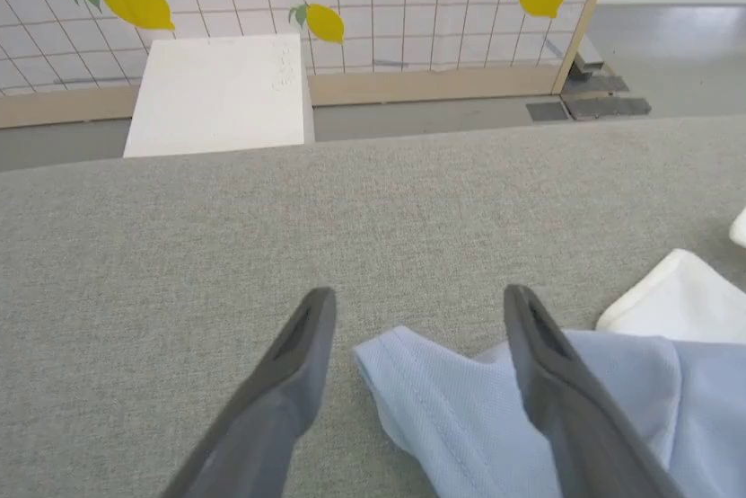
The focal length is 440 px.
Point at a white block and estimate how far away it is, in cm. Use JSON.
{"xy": [223, 96], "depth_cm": 60.5}
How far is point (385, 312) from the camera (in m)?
0.199
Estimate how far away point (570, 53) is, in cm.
78.7
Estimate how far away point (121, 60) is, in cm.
67.2
